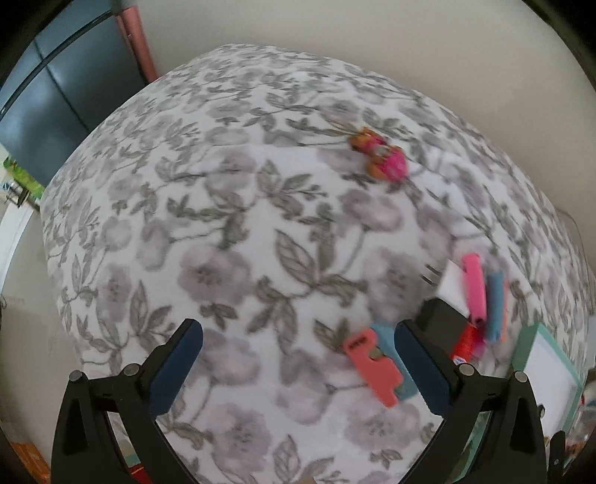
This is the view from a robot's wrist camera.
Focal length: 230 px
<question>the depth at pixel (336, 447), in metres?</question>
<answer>Looks like 0.145m.</answer>
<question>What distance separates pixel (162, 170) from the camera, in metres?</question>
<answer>Estimated at 0.251m.</answer>
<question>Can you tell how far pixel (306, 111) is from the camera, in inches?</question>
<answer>Somewhere near 11.1in.</answer>
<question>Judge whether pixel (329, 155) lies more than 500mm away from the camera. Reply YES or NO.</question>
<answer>NO</answer>
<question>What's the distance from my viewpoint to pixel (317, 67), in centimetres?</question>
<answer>Somewhere near 34.2cm.</answer>
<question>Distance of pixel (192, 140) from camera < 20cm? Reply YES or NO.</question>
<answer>NO</answer>
